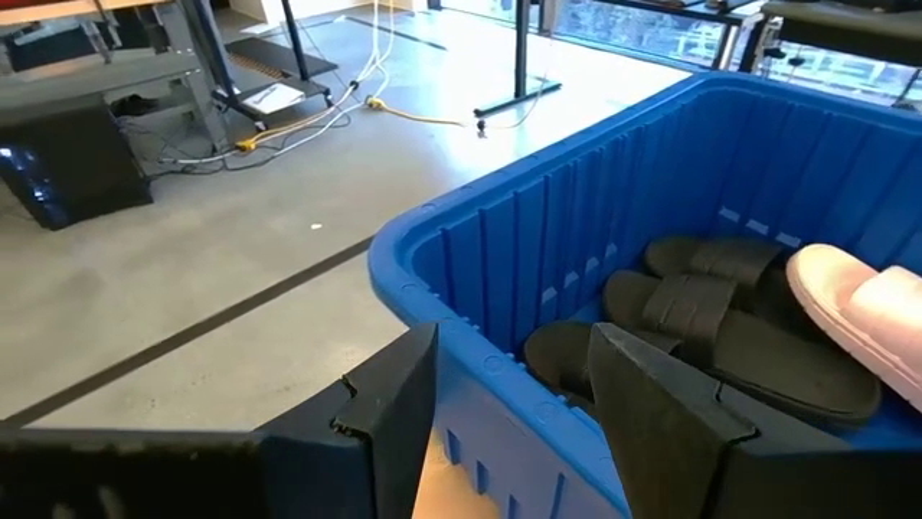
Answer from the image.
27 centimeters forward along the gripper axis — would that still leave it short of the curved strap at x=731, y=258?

Yes

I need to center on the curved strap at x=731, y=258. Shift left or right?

Right, as far as I can tell.

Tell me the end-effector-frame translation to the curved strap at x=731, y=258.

You'd move 25.3 centimeters right, 9.6 centimeters down and 33.9 centimeters forward.

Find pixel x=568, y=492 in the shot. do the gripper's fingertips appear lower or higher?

In the shot, the gripper's fingertips appear higher than pixel x=568, y=492.

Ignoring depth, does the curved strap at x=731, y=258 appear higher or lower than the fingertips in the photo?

The curved strap at x=731, y=258 is higher in the photo.

